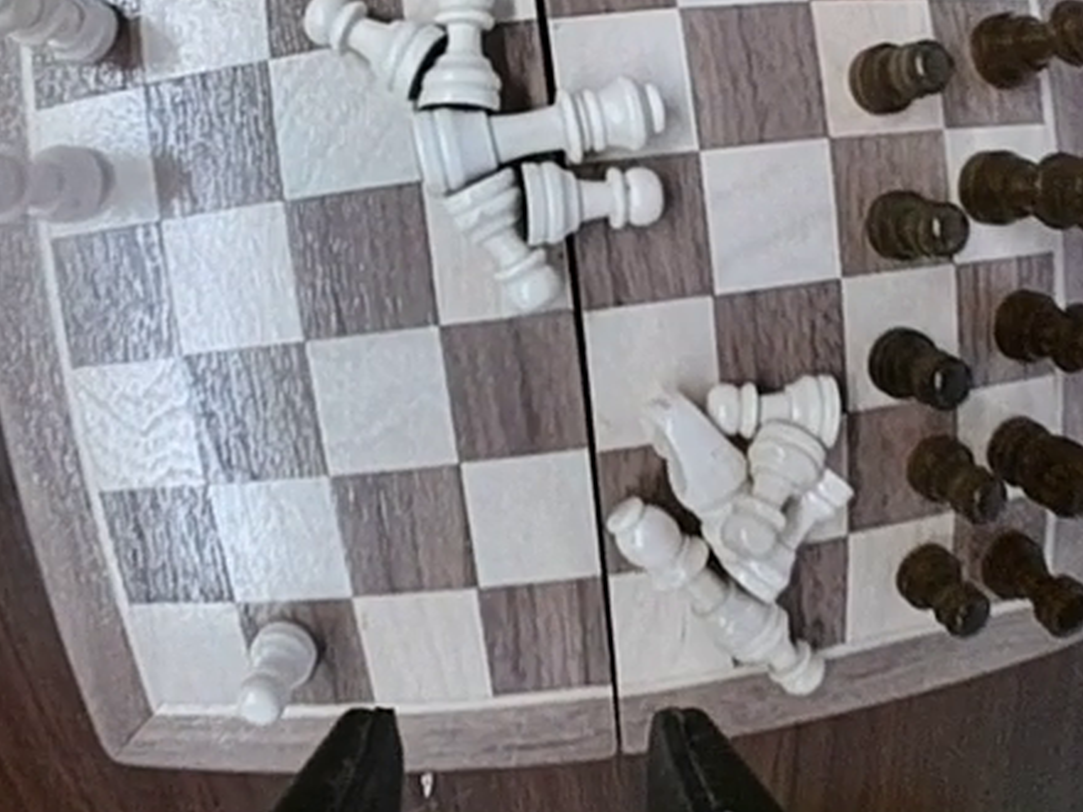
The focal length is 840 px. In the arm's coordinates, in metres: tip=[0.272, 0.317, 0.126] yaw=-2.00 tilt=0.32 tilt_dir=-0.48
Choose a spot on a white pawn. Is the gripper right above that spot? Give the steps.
White pawn: pixel (281, 650)
Spot straight below the gripper: (515, 514)
Offset right in the image ≈ -0.055 m
Offset up in the image ≈ -0.032 m
Image right, in the arm's axes = (cos(yaw), sin(yaw)) = (cos(-2.00), sin(-2.00)) = (-0.416, -0.909)
Image up, in the arm's axes = (-sin(yaw), cos(yaw)) = (0.909, -0.416)
Move = offset right · image right + offset up · image up = -0.055 · (-0.416, -0.909) + (-0.032) · (0.909, -0.416) = (-0.006, 0.063) m
Goal = tip + move = (0.272, 0.317) + (-0.006, 0.063) = (0.266, 0.380) m
Distance to move = √((-0.006)² + 0.063²) = 0.063 m
Lined up (within 0.02 m)? 0.063 ≥ 0.02, so no
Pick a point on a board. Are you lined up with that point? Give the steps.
Board: pixel (281, 404)
Spot straight below the gripper: (515, 514)
Offset right in the image ≈ -0.050 m
Offset up in the image ≈ 0.025 m
Image right, in the arm's axes = (cos(yaw), sin(yaw)) = (cos(-2.00), sin(-2.00)) = (-0.416, -0.909)
Image up, in the arm's axes = (-sin(yaw), cos(yaw)) = (0.909, -0.416)
Move = offset right · image right + offset up · image up = -0.050 · (-0.416, -0.909) + 0.025 · (0.909, -0.416) = (0.044, 0.035) m
Goal = tip + move = (0.272, 0.317) + (0.044, 0.035) = (0.316, 0.352) m
Distance to move = √(0.044² + 0.035²) = 0.056 m
Lined up (within 0.02 m)? 0.056 ≥ 0.02, so no
